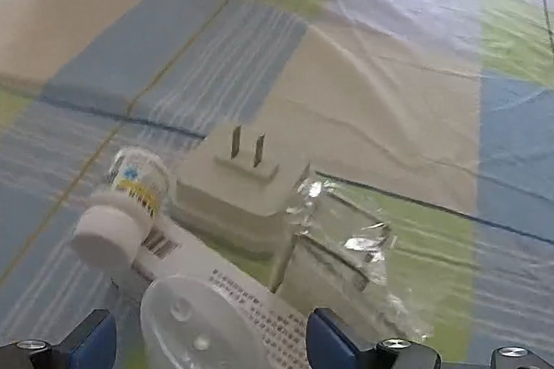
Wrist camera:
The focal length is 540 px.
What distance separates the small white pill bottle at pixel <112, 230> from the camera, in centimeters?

About 19.4 centimeters

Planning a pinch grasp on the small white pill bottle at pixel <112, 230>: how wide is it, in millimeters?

About 25 millimeters

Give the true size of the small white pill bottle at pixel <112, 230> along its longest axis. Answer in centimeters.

About 5.3 centimeters

